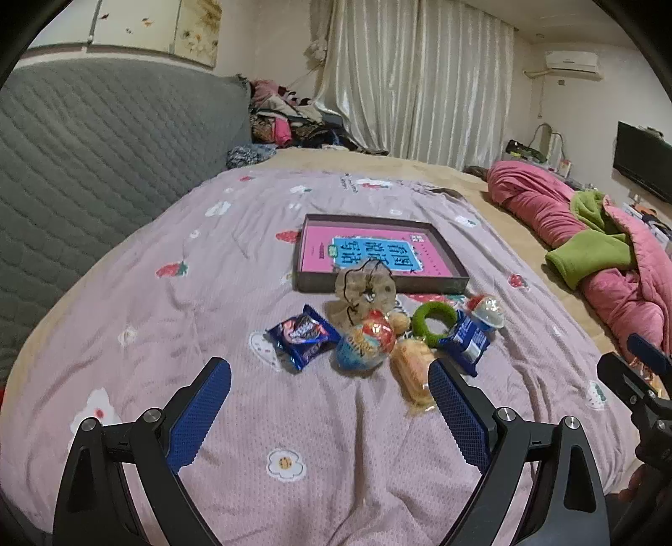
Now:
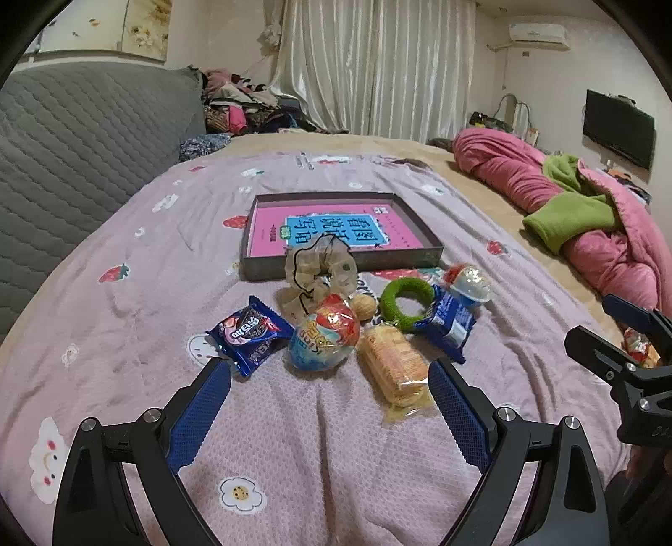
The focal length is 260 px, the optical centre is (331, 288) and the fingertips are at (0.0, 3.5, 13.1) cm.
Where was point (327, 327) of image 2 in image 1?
[371, 335]
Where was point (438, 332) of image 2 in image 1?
[457, 349]
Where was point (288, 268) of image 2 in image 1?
[339, 284]
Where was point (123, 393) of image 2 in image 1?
[182, 374]
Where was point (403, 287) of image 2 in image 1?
[432, 310]
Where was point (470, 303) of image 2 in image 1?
[486, 328]
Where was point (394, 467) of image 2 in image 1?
[412, 450]
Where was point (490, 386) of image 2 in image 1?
[495, 398]
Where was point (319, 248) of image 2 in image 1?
[366, 270]
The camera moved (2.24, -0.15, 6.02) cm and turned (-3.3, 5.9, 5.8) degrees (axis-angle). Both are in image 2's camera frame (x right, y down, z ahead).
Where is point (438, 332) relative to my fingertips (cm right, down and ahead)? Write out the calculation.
In image 1: (457, 349)
Lens distortion: too large to triangulate
Depth ≈ 24.2 cm
Right of the camera ≈ 10.6 cm
Down from the camera ≈ 4.4 cm
From the fingertips = (right, down, depth) - fingertips = (10.6, 4.4, 24.2) - (0.0, 3.5, 13.1) = (10.6, 0.9, 11.1) cm
Between the fingers? no
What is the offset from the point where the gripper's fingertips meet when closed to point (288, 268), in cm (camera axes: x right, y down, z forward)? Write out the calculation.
In image 1: (339, 284)
Lens distortion: small
Corrected for the turn = (339, 284) rotated by (3.3, -5.9, -5.8) degrees = (311, 270)
Disparity in x = 311 - 288 = 23 px
Pixels from centre = 311 - 331 = -20 px
Depth = (focal length × move right - pixels from centre × move ahead) / disparity = (260 × 2.24 - (-20) × 6.02) / 23 = (582.4 - (-120.4)) / 23 = 702.8 / 23 = 30.6 cm
Right of the camera = (x - centre x) × depth / focal length = (288 - 331) × 30.6 / 260 = -5.1 cm
Down from the camera = (y - centre y) × depth / focal length = (268 - 288) × 30.6 / 260 = -2.4 cm
From the fingertips = (right, down, depth) - fingertips = (-5.1, -2.4, 30.6) - (0.0, 3.5, 13.1) = (-5.1, -5.9, 17.5) cm
Between the fingers? no
